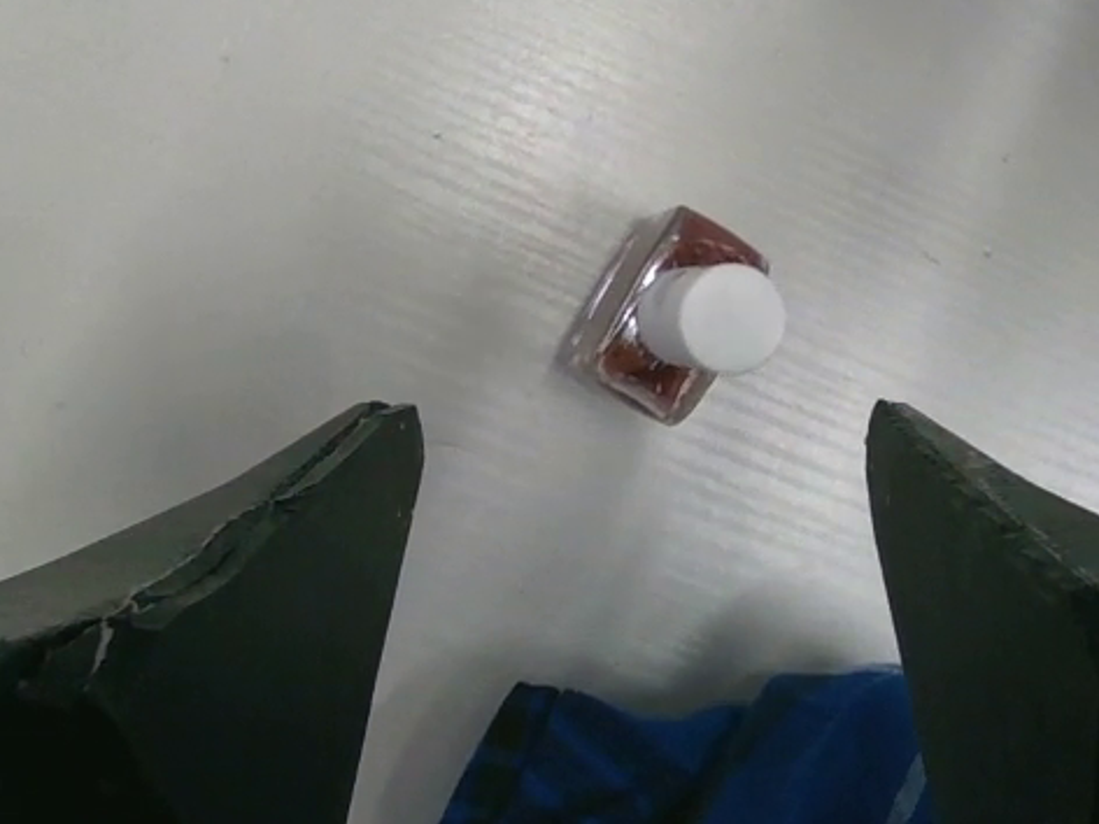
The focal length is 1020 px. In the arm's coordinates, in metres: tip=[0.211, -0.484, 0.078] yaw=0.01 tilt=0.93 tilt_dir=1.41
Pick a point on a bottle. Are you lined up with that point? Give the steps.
Bottle: at (678, 327)
Spot straight below the gripper: (578, 403)
Error right in the picture ≈ 0.004 m
Error up in the picture ≈ 0.015 m
Picture right, in the arm's axes = (cos(yaw), sin(yaw)) = (cos(0.01), sin(0.01)) = (1.000, 0.010)
Picture up, in the arm's axes = (-sin(yaw), cos(yaw)) = (-0.010, 1.000)
Move = error right × picture right + error up × picture up = 0.004 × (1.000, 0.010) + 0.015 × (-0.010, 1.000) = (0.004, 0.015) m
Goal = tip + move = (0.211, -0.484) + (0.004, 0.015) = (0.215, -0.469) m
Length of the move = √(0.004² + 0.015²) = 0.016 m
Lined up (within 0.02 m)? 0.016 < 0.02, so yes
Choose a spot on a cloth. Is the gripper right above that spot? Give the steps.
Cloth: at (781, 771)
Spot straight below the gripper: (578, 403)
Error right in the picture ≈ 0.030 m
Error up in the picture ≈ -0.063 m
Picture right, in the arm's axes = (cos(yaw), sin(yaw)) = (cos(0.01), sin(0.01)) = (1.000, 0.010)
Picture up, in the arm's axes = (-sin(yaw), cos(yaw)) = (-0.010, 1.000)
Move = error right × picture right + error up × picture up = 0.030 × (1.000, 0.010) + (-0.063) × (-0.010, 1.000) = (0.031, -0.063) m
Goal = tip + move = (0.211, -0.484) + (0.031, -0.063) = (0.242, -0.547) m
Length of the move = √(0.031² + (-0.063)²) = 0.070 m
Lined up (within 0.02 m)? 0.070 ≥ 0.02, so no
